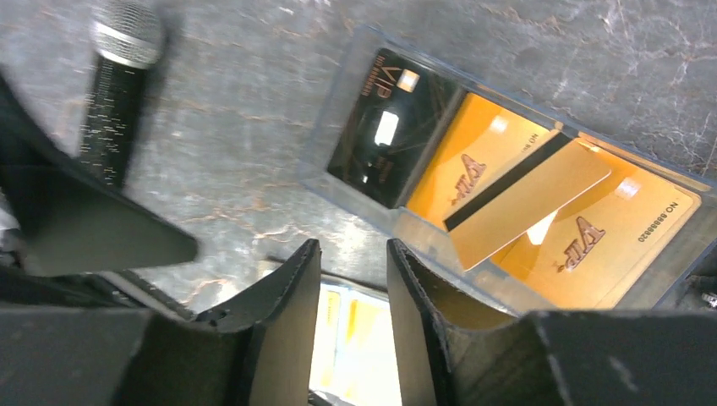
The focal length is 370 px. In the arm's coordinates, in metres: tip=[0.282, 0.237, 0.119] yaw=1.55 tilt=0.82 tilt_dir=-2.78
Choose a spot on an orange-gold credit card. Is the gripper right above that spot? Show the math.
Orange-gold credit card: pixel (581, 257)
Where the gripper would land: (415, 207)
Error right in the picture ≈ 0.097 m
Error up in the picture ≈ -0.021 m
Picture right, in the arm's axes = (cos(yaw), sin(yaw)) = (cos(1.55), sin(1.55)) = (0.021, 1.000)
Picture up, in the arm's axes = (-sin(yaw), cos(yaw)) = (-1.000, 0.021)
Move = error right * picture right + error up * picture up = 0.097 * (0.021, 1.000) + (-0.021) * (-1.000, 0.021) = (0.023, 0.097) m
Target = tip + move = (0.282, 0.237) + (0.023, 0.097) = (0.305, 0.334) m
Length of the move = sqrt(0.023^2 + 0.097^2) = 0.100 m
Lined up (within 0.02 m)? 0.100 >= 0.02, so no
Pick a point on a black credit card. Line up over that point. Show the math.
Black credit card: pixel (409, 99)
Where the gripper would land: (415, 207)
Error right in the picture ≈ 0.001 m
Error up in the picture ≈ 0.069 m
Picture right, in the arm's axes = (cos(yaw), sin(yaw)) = (cos(1.55), sin(1.55)) = (0.021, 1.000)
Picture up, in the arm's axes = (-sin(yaw), cos(yaw)) = (-1.000, 0.021)
Move = error right * picture right + error up * picture up = 0.001 * (0.021, 1.000) + 0.069 * (-1.000, 0.021) = (-0.069, 0.002) m
Target = tip + move = (0.282, 0.237) + (-0.069, 0.002) = (0.213, 0.239) m
Length of the move = sqrt((-0.069)^2 + 0.002^2) = 0.069 m
Lined up to begin with (within 0.02 m)? 0.069 >= 0.02, so no
